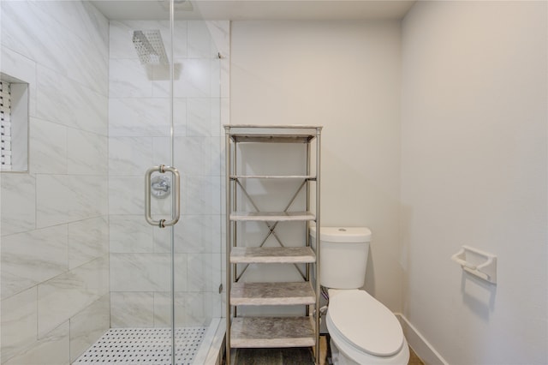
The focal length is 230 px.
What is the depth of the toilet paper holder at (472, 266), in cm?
106.2
